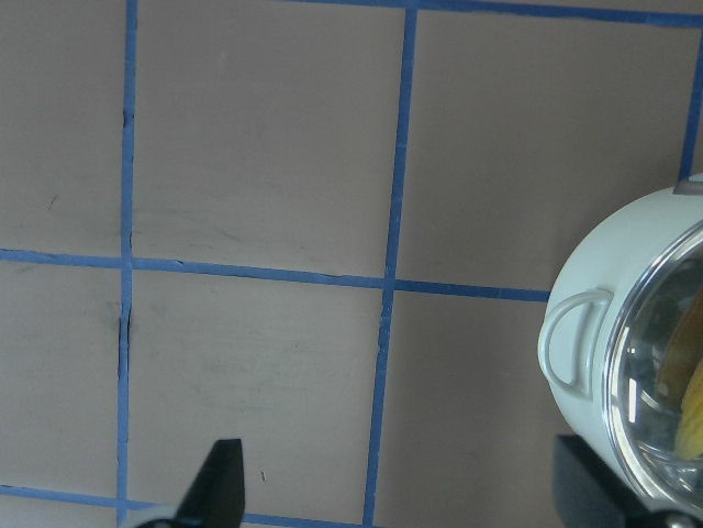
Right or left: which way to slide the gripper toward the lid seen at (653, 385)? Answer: That's right.
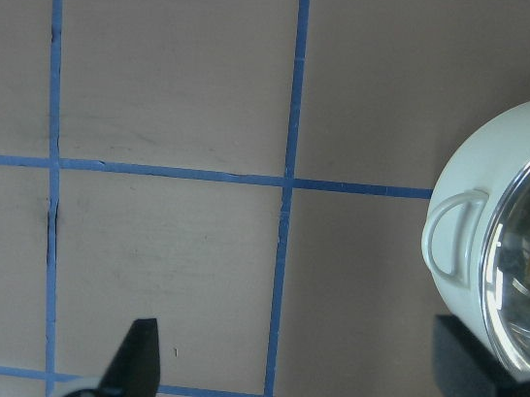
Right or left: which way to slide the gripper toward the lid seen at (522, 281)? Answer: That's right.
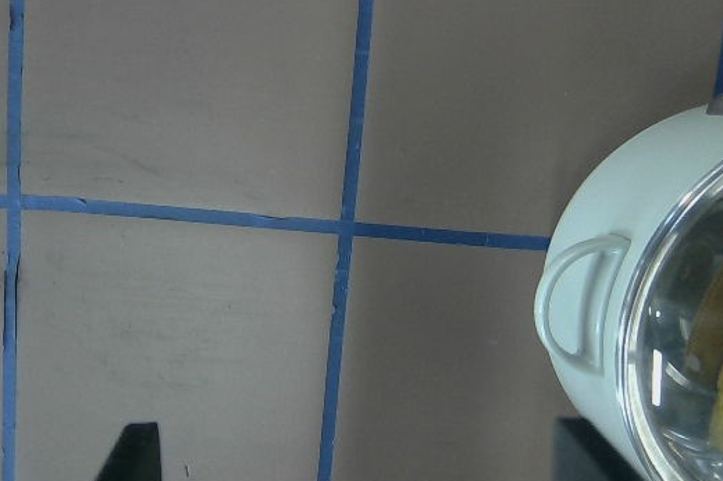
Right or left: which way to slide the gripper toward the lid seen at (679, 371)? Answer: That's right.
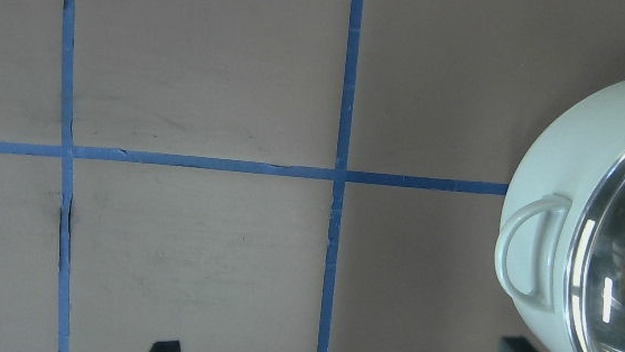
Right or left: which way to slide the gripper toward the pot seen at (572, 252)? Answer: That's right.
